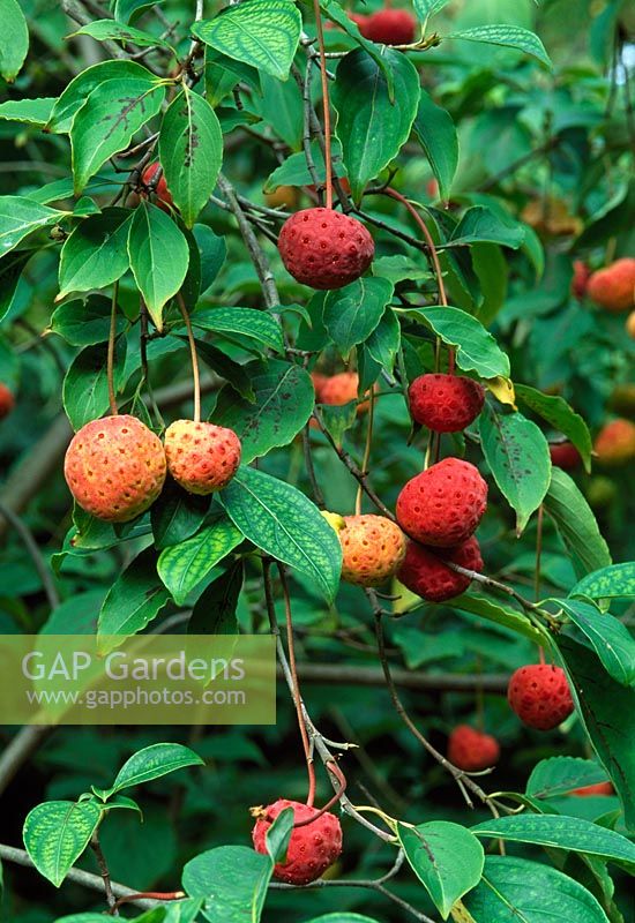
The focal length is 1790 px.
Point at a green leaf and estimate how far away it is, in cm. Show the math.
Position in the image: (373, 112)
Edge pixels: (358, 201), (386, 49)
Apparent size = sqrt((386 - 358)^2 + (201 - 49)^2) = 155 px
Physical size ≈ 4.1 cm
Distance from the camera = focal length * physical size / apparent size = 1790 * 4.1 / 155 = 47.3 cm
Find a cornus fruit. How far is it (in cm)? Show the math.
Position in the image: (116, 467)
Edge pixels: (113, 522), (118, 414)
Apparent size = sqrt((118 - 113)^2 + (522 - 414)^2) = 108 px
Physical size ≈ 2.5 cm
Distance from the camera = focal length * physical size / apparent size = 1790 * 2.5 / 108 = 41.4 cm
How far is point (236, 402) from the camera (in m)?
0.488
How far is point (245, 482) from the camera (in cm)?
45.6
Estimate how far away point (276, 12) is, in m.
0.432
